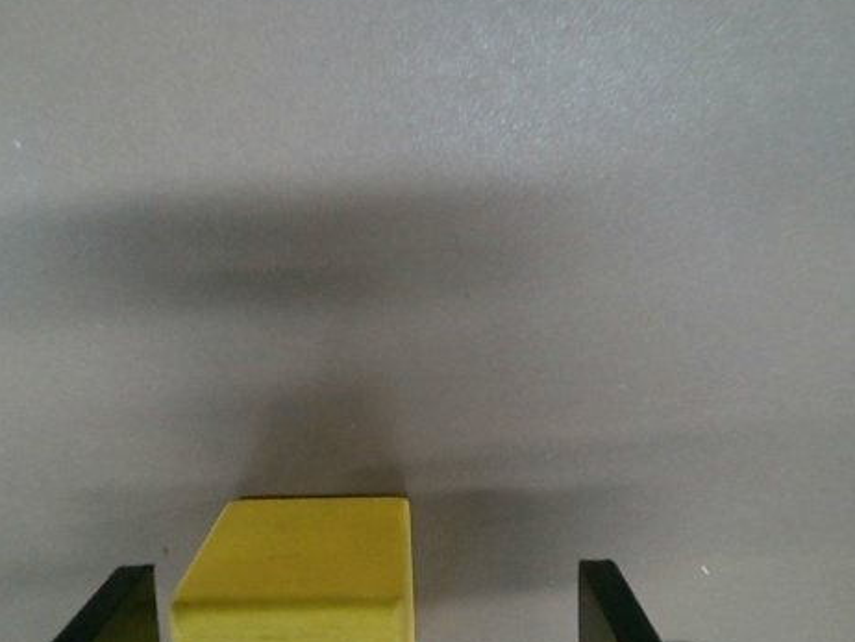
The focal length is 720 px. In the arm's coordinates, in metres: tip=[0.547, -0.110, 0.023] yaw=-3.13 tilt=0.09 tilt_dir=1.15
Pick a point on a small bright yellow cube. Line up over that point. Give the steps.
Small bright yellow cube: at (300, 624)
Spot straight below the gripper: (368, 576)
Offset right in the picture ~ -0.012 m
Offset up in the picture ~ 0.001 m
Picture right, in the arm's axes = (cos(yaw), sin(yaw)) = (cos(-3.13), sin(-3.13)) = (-1.000, -0.012)
Picture up, in the arm's axes = (-sin(yaw), cos(yaw)) = (0.012, -1.000)
Move = offset right * picture right + offset up * picture up = -0.012 * (-1.000, -0.012) + 0.001 * (0.012, -1.000) = (0.012, -0.001) m
New position = tip + move = (0.547, -0.110) + (0.012, -0.001) = (0.559, -0.111) m
Length of the move = sqrt(0.012**2 + (-0.001)**2) = 0.012 m
Lined up before moving (within 0.02 m)? 0.012 < 0.02, so yes
